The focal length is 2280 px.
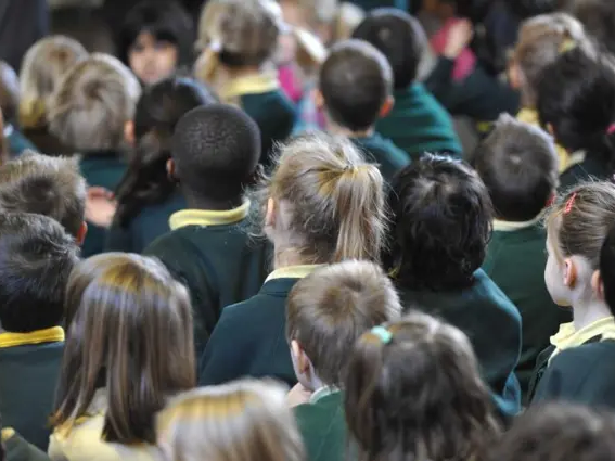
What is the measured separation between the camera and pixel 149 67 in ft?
32.2

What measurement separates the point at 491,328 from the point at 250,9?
352 centimetres

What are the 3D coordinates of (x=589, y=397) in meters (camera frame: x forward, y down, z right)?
(3.51, 0.26, 0.44)

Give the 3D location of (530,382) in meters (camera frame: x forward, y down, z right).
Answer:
(4.64, 0.31, 0.46)

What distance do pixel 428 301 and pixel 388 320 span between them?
2.31 ft

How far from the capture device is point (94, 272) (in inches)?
152

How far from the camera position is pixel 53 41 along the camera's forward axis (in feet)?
27.5

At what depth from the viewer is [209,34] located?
801 cm

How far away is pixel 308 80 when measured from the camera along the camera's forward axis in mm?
9531

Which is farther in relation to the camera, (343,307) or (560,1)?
(560,1)

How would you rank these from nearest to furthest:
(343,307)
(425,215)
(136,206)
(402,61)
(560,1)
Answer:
(343,307) < (425,215) < (136,206) < (402,61) < (560,1)

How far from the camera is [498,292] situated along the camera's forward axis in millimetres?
4520

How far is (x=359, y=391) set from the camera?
3.16 m

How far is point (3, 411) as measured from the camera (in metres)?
4.06

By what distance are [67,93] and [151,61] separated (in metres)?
2.87

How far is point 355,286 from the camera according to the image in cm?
376

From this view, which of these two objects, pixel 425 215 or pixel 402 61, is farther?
pixel 402 61

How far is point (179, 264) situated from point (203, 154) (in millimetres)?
308

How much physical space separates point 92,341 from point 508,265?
1625mm

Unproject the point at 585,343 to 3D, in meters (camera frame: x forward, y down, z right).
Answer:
(4.05, 0.20, 0.49)

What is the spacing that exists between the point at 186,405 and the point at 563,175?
11.1ft

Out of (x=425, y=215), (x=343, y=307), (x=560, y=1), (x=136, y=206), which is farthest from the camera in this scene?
(x=560, y=1)
